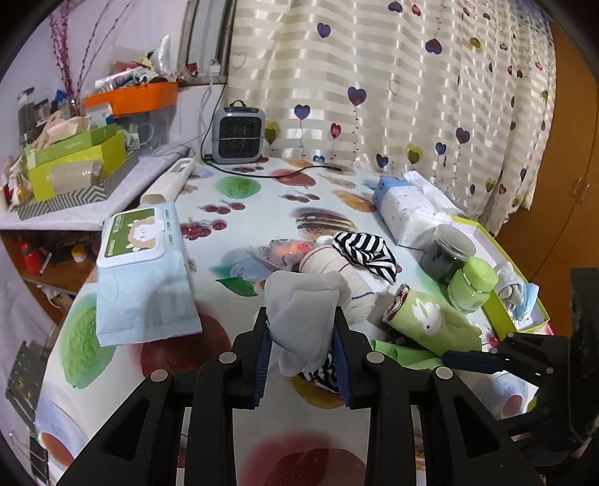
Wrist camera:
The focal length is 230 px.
Query: Which image direction, right or left, takes a centred tool toward the green cloth @ 421,316?
(A) left (B) right
Result: B
Query: If the green cloth @ 421,316 swapped spots with whatever lies at the centre of the frame, would the green cloth @ 421,316 head left or right?
(A) left (B) right
Result: A
